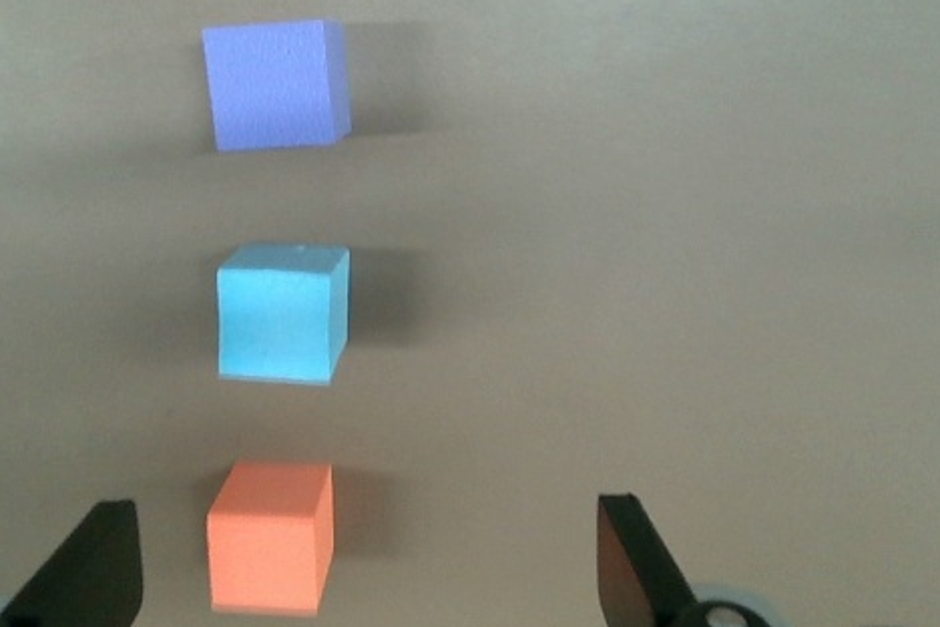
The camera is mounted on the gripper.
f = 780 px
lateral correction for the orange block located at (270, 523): left
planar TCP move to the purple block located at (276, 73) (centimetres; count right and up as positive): -6, 11
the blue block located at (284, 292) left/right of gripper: left
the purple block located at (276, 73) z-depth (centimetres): 37
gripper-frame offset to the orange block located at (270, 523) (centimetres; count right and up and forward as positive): -7, -14, 26
